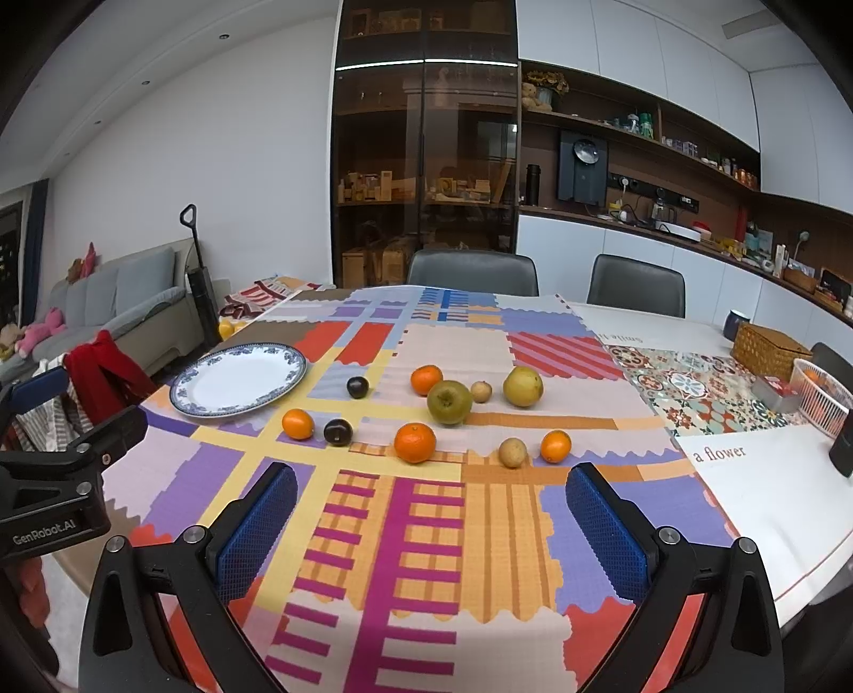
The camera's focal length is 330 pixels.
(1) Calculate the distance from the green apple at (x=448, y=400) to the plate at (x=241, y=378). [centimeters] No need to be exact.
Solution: 31cm
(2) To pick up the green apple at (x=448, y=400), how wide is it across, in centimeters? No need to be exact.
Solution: 5cm
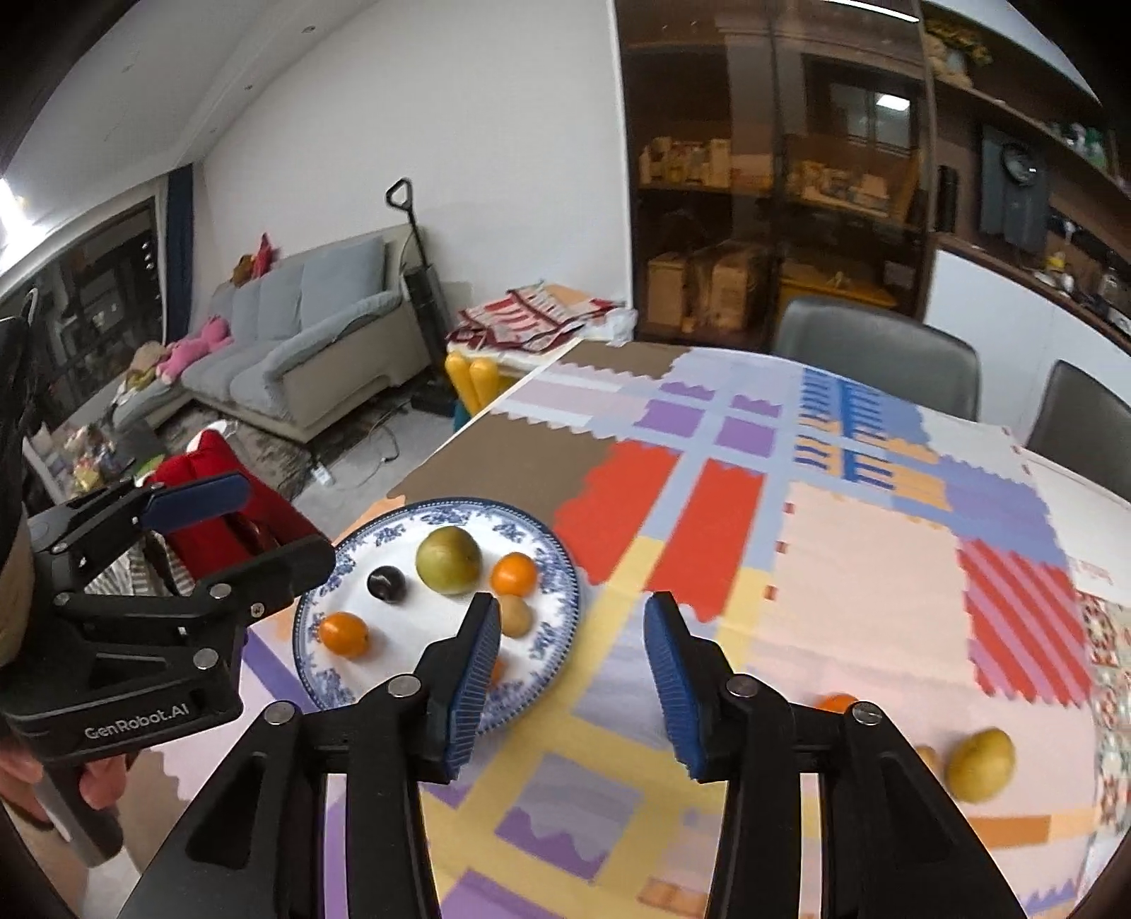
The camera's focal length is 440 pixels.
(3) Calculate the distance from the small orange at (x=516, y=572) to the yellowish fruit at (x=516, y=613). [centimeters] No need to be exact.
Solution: 3cm
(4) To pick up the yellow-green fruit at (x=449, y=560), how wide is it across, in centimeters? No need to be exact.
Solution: 5cm
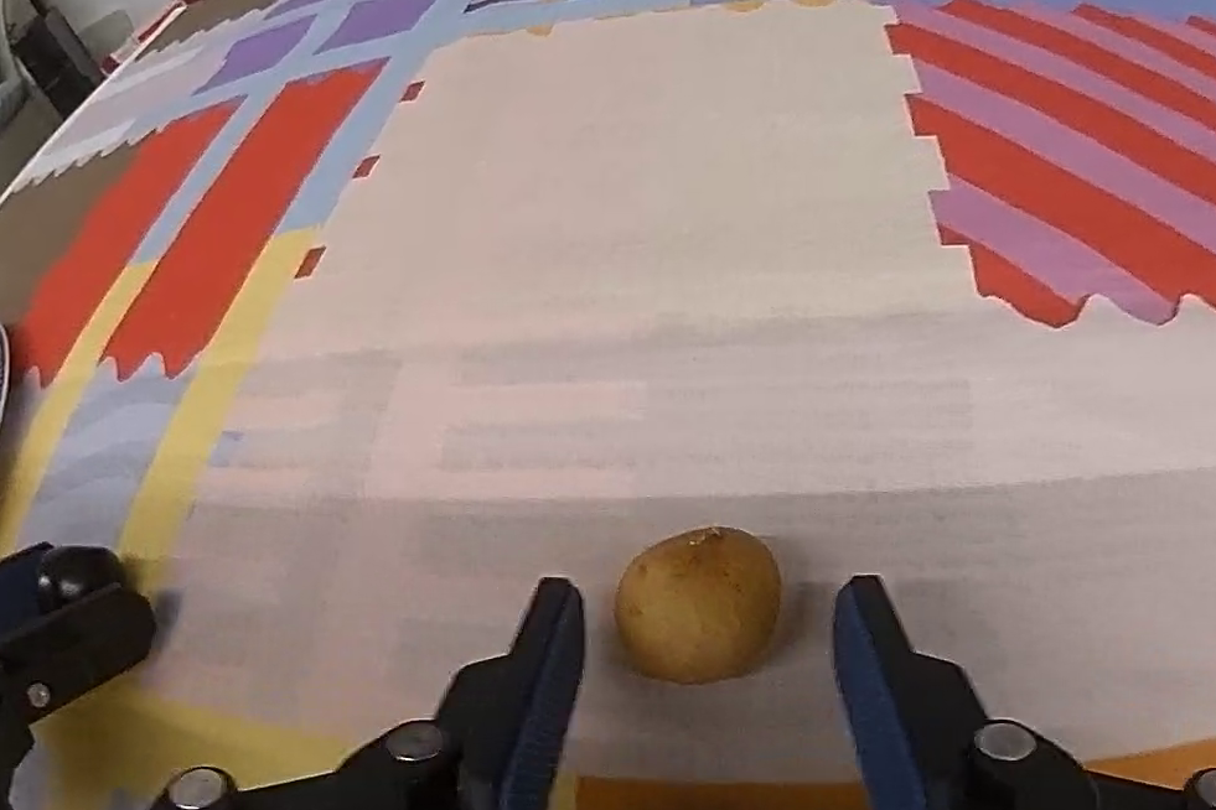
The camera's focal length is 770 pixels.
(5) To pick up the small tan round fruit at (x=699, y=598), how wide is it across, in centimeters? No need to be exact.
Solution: 3cm
